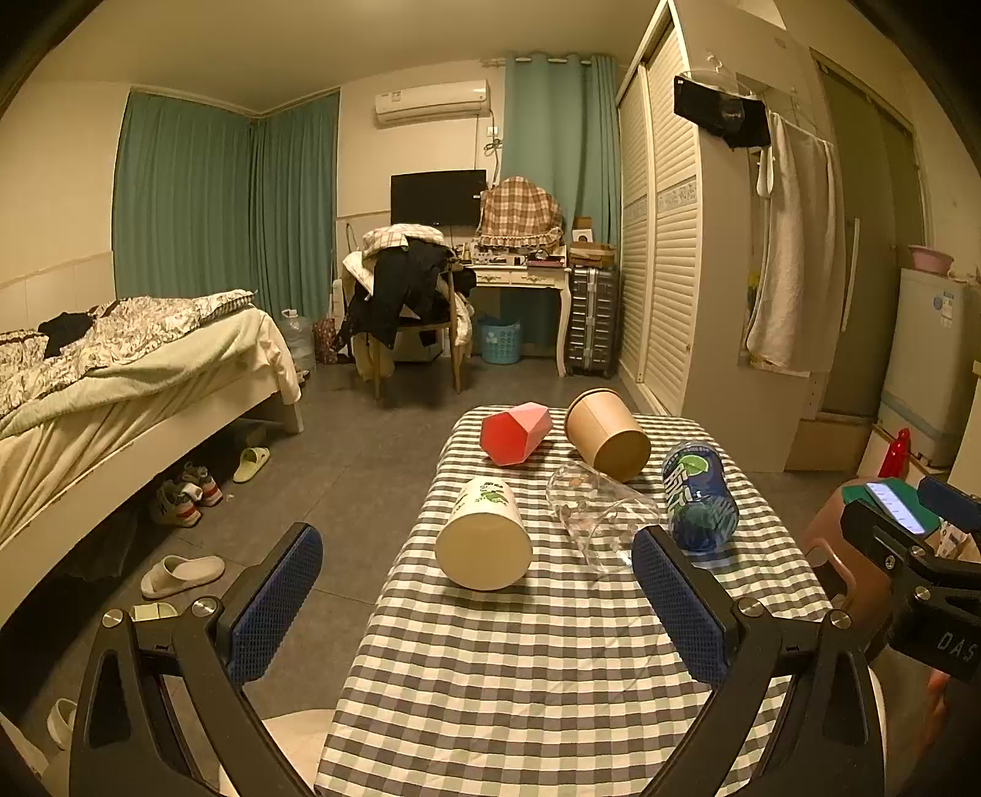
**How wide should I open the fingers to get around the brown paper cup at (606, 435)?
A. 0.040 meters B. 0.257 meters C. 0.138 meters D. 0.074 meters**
D.

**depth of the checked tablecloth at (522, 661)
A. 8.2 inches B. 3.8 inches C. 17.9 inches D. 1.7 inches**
A.

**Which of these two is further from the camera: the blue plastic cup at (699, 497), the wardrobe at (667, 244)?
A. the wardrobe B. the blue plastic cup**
A.

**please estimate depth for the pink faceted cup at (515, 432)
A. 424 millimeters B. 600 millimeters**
A.

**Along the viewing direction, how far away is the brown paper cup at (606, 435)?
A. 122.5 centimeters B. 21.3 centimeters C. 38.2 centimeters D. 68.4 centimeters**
C.

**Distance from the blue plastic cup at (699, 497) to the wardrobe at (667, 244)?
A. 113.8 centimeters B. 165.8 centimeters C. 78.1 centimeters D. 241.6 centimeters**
B.

